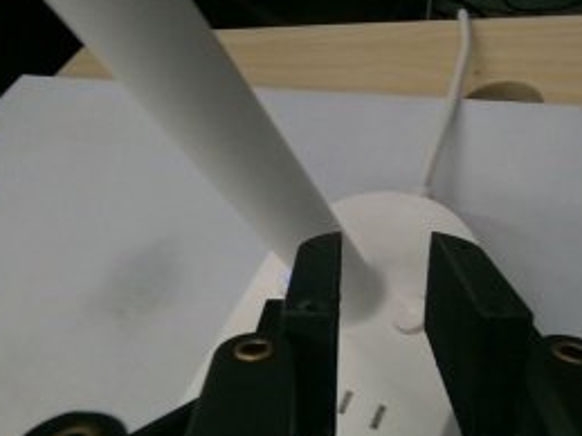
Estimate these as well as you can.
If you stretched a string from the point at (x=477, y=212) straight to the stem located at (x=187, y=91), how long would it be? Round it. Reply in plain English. Straight-line distance, the point at (x=477, y=212) to the stem located at (x=187, y=91): 15 cm.
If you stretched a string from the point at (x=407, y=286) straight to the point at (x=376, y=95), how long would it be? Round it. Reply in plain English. Straight-line distance, the point at (x=407, y=286) to the point at (x=376, y=95): 15 cm.
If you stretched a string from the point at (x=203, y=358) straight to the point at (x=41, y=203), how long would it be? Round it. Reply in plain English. Straight-line distance, the point at (x=203, y=358) to the point at (x=41, y=203): 24 cm.
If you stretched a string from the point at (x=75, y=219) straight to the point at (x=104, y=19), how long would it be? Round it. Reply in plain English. Straight-line distance, the point at (x=75, y=219) to the point at (x=104, y=19): 30 cm.
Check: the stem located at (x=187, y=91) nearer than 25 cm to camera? yes
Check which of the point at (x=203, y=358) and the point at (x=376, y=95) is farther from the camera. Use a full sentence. Seen from the camera, of the point at (x=203, y=358) and the point at (x=376, y=95) the further one is the point at (x=376, y=95).
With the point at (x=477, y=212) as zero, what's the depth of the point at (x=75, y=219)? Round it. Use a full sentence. With the point at (x=477, y=212) set to zero depth, the point at (x=75, y=219) sits at 15 cm.
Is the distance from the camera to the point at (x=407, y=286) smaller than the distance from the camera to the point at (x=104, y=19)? no
